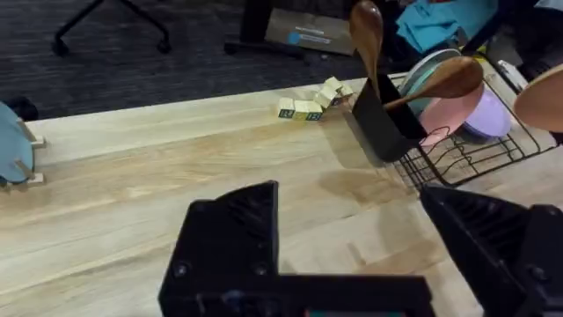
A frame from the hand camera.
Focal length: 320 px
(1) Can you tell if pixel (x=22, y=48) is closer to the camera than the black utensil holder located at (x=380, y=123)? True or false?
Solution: false
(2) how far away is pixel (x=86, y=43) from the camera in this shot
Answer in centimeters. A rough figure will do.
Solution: Maybe 171 centimeters.
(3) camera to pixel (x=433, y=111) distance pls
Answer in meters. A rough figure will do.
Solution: Maybe 0.66 meters.
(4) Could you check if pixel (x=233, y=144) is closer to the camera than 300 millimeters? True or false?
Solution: false
